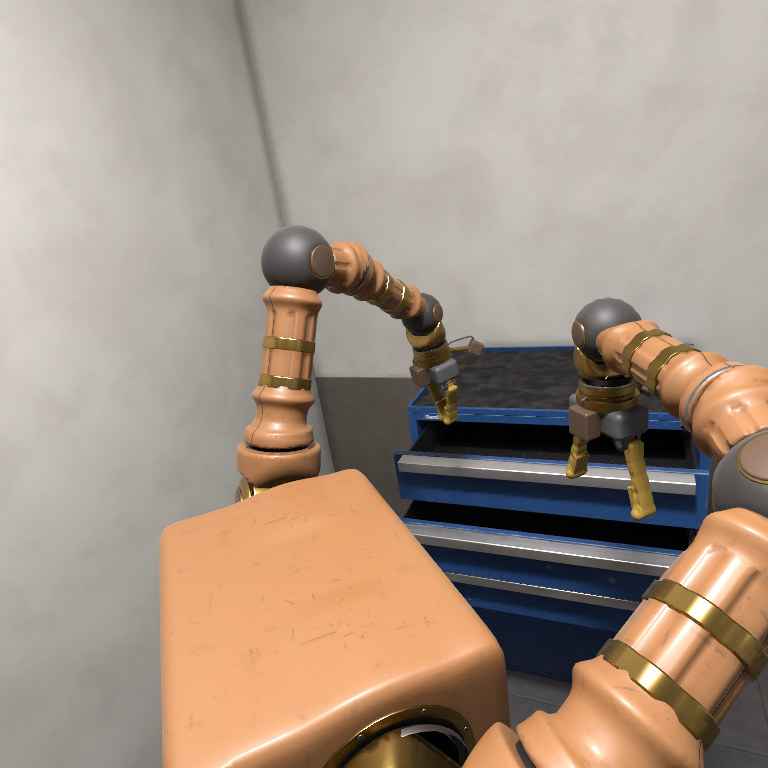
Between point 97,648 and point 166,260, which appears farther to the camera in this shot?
point 166,260

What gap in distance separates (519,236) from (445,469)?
2.559ft

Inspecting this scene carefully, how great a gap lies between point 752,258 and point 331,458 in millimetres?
1521

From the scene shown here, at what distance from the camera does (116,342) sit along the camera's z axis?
1261mm

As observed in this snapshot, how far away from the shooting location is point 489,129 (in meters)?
1.51

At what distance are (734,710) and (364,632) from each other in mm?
1512

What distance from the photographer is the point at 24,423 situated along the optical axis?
1.07 meters

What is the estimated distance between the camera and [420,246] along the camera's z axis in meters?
1.71

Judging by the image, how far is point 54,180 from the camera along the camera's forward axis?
112.2 centimetres

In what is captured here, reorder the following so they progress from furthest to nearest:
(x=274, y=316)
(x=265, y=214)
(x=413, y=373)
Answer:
(x=265, y=214), (x=413, y=373), (x=274, y=316)

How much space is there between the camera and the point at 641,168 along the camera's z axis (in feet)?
4.61

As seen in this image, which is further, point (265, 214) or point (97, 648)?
point (265, 214)

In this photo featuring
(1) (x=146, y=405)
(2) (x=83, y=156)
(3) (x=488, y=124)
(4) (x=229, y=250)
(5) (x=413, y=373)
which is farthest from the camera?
(4) (x=229, y=250)

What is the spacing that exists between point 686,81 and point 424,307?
0.97 meters

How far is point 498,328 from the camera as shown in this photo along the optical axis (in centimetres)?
171.6

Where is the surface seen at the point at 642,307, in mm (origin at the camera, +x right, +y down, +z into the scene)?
(725, -214, 1532)

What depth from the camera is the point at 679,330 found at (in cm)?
151.9

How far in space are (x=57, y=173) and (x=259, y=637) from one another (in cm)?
111.3

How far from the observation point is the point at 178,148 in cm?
142.8

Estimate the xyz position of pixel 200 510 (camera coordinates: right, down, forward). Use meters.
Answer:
(-0.508, 0.350, 1.513)

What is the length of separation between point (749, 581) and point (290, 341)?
1.697 ft

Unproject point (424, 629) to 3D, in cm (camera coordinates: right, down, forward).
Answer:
(2.9, 17.8, 39.7)

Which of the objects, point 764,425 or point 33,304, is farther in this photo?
point 33,304
